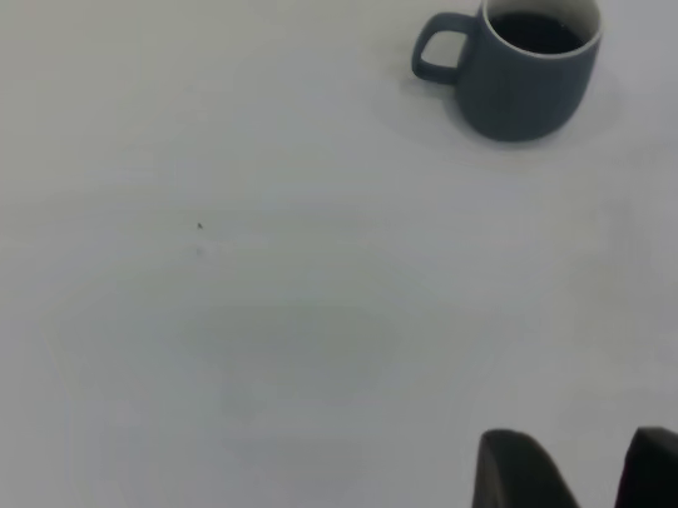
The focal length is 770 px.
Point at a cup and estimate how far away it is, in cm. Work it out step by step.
Position in the image: (521, 81)
Endpoints: (412, 71), (592, 71)
Size in the image = 592 - 412 = 180 px
Real size: about 13.3 cm
Depth = focal length * real size / size in the image = 770 * 13.3 / 180 = 56.9 cm
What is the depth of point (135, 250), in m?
0.551
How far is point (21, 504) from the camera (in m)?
0.472
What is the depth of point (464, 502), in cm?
46.5
